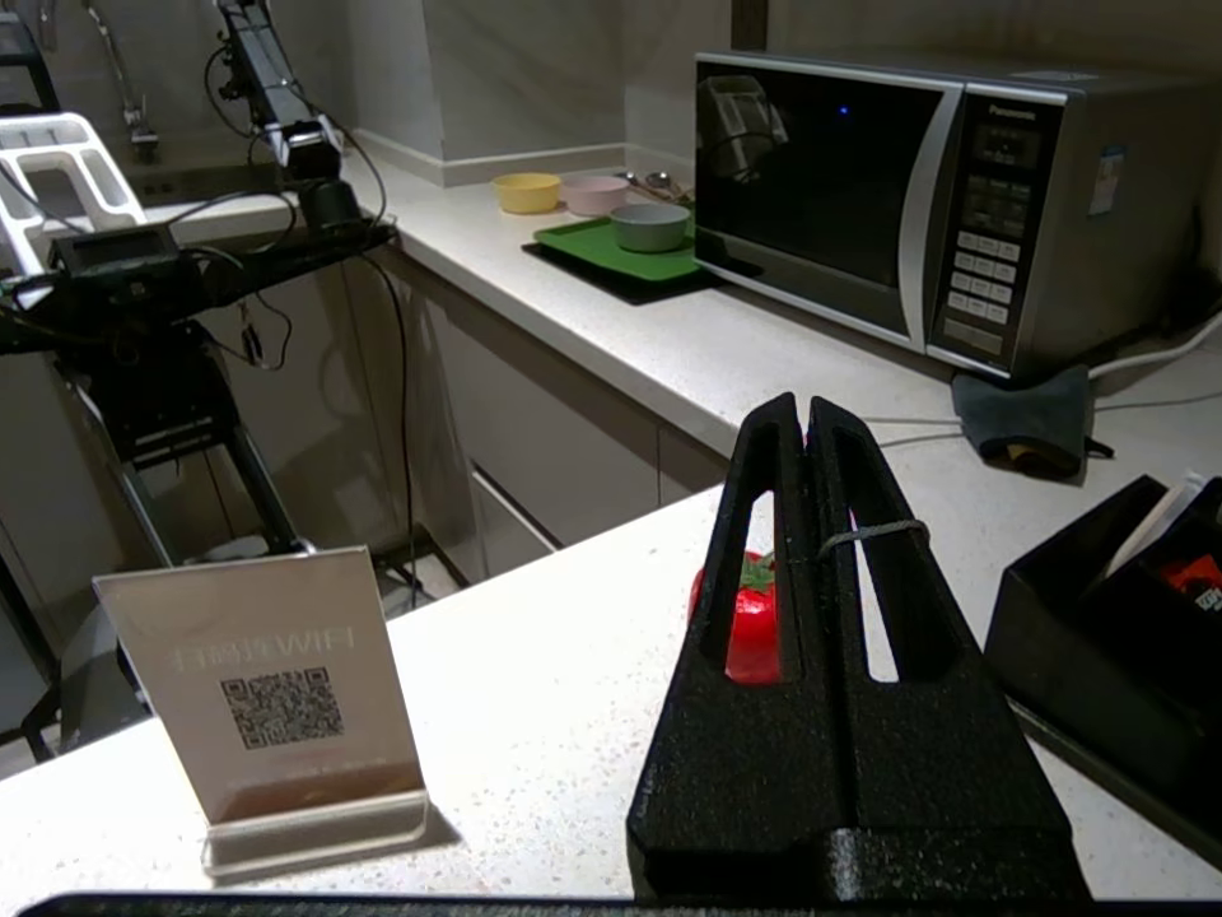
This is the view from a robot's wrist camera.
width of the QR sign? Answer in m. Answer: 0.101 m
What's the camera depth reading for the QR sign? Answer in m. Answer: 0.363 m
